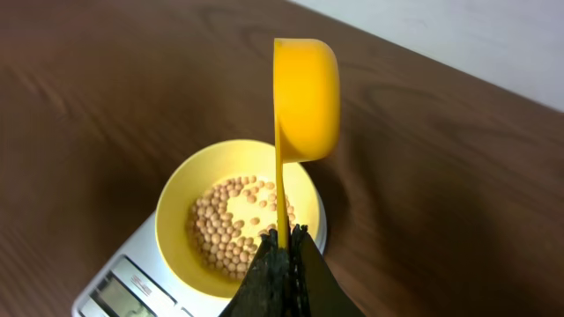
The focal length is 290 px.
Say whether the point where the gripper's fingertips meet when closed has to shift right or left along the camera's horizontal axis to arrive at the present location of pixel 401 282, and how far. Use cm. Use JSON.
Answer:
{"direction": "right", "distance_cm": 11.3}

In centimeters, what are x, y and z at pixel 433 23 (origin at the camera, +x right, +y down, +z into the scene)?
(20.0, -17.3, 36.8)

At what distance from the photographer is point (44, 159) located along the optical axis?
32.5 centimetres

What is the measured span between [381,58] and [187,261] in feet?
1.179

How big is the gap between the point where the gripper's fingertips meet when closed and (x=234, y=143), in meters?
0.152

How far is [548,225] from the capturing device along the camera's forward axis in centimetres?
28.8

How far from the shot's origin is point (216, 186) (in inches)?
9.97

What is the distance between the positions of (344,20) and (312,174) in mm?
269

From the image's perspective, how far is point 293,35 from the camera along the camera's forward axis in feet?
1.396

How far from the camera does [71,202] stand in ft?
0.984

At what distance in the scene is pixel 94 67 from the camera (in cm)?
39.5

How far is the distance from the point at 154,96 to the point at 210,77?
76 mm

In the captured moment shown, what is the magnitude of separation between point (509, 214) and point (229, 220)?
0.286 meters

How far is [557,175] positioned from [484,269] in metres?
0.151

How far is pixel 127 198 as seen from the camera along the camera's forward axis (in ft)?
0.993

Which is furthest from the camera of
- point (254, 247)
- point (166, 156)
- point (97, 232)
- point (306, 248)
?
point (166, 156)

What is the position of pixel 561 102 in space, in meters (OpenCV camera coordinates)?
(0.350, -0.067, 0.352)

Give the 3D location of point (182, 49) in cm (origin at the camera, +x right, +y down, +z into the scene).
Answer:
(-13.9, -15.5, 41.2)

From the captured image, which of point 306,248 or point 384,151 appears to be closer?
point 306,248

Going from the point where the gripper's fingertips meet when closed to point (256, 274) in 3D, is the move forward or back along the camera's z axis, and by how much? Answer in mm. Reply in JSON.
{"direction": "back", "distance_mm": 20}

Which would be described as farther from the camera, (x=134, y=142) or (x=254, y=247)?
(x=134, y=142)

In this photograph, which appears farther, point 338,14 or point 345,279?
point 338,14

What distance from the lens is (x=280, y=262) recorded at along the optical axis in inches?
3.13

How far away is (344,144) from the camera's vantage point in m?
0.334

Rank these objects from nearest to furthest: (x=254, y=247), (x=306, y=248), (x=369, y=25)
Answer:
(x=306, y=248), (x=254, y=247), (x=369, y=25)

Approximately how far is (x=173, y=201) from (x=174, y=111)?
170 mm

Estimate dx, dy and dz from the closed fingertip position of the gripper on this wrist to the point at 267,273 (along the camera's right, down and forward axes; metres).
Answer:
(-0.003, -0.005, -0.021)
